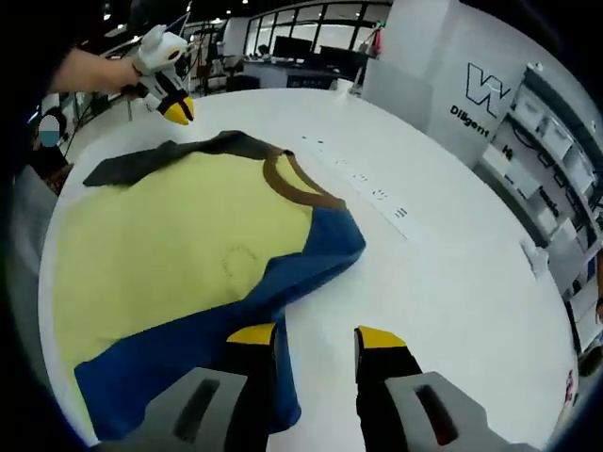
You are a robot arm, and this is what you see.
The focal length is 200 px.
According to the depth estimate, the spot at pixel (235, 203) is 21.2 cm from the camera.
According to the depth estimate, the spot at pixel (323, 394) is 11.8 cm from the camera.
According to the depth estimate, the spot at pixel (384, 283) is 19.0 cm from the camera.
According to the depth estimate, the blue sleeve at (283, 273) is 13.5 cm from the camera.
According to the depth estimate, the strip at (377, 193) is 28.4 cm from the camera.
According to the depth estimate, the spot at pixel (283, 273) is 13.5 cm from the camera.
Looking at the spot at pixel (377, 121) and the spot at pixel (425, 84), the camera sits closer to the spot at pixel (377, 121).
